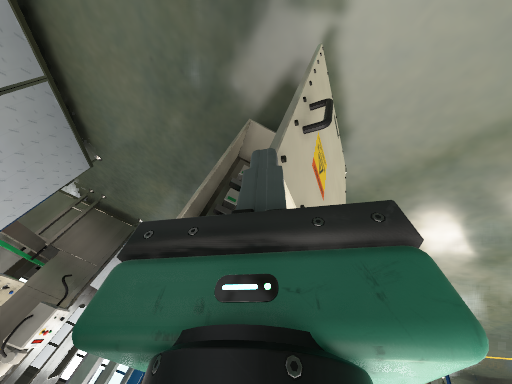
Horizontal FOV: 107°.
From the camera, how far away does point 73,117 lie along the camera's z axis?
4.913ft

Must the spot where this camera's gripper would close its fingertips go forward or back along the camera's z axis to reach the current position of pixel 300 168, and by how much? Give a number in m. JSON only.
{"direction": "forward", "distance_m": 0.133}

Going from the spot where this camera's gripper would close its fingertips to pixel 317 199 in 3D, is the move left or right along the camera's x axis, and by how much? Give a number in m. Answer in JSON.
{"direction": "right", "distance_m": 0.113}

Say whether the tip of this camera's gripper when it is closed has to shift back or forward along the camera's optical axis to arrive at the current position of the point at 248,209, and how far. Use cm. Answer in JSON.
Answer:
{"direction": "back", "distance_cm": 6.6}

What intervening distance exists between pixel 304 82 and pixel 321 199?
9.68 inches

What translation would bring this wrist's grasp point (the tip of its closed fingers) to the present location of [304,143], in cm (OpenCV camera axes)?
(7.7, -5.7, 16.9)

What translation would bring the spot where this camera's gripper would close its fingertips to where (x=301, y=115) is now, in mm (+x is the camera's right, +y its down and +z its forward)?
(72, -107, 171)

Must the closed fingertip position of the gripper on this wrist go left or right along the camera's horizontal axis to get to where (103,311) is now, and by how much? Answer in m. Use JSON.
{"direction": "left", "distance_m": 0.055}

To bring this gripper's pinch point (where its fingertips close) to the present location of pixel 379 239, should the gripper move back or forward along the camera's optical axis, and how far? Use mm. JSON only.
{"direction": "back", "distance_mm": 101}

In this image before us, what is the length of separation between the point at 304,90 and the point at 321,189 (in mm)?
204

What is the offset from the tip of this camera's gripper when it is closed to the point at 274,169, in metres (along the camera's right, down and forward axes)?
(0.004, 0.013, -0.035)

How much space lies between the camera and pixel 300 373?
0.036 m

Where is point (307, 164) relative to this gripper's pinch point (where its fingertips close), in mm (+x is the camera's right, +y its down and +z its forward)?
(83, -21, 172)

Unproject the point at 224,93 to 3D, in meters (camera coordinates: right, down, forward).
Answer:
(-0.164, -0.513, 0.985)

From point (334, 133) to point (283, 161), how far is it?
0.594m

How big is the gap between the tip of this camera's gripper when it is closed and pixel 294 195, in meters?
0.111

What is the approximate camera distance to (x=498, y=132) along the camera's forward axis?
0.754 m

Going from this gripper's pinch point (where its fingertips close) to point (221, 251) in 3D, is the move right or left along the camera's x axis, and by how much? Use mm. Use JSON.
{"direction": "left", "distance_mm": 21}

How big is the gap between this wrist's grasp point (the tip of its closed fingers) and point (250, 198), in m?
0.064

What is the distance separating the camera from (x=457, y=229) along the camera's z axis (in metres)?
1.135
